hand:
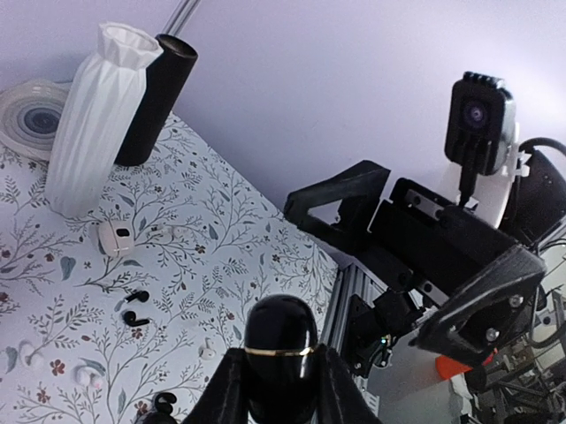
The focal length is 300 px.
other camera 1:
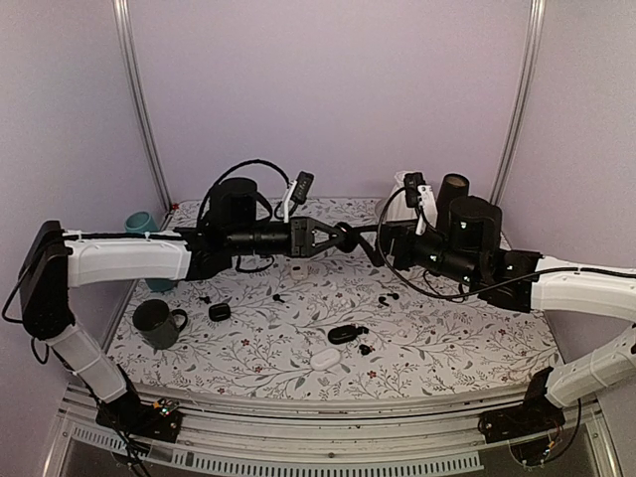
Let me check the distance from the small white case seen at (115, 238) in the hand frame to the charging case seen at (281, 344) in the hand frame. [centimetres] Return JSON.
{"result_cm": 33.5}

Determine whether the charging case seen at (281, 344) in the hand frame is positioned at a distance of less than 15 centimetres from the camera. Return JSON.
{"result": true}

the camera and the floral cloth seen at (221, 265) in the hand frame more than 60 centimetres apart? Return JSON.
{"result": false}

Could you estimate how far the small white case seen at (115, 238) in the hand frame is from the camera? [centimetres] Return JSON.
{"result_cm": 33.8}

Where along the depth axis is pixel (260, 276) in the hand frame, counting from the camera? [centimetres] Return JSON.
{"result_cm": 50.6}

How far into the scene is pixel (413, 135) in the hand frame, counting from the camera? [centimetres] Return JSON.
{"result_cm": 58.3}

